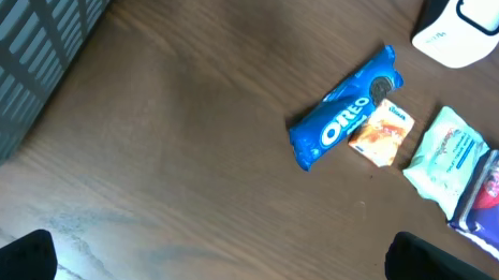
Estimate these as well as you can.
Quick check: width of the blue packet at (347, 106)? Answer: 2.1 inches.
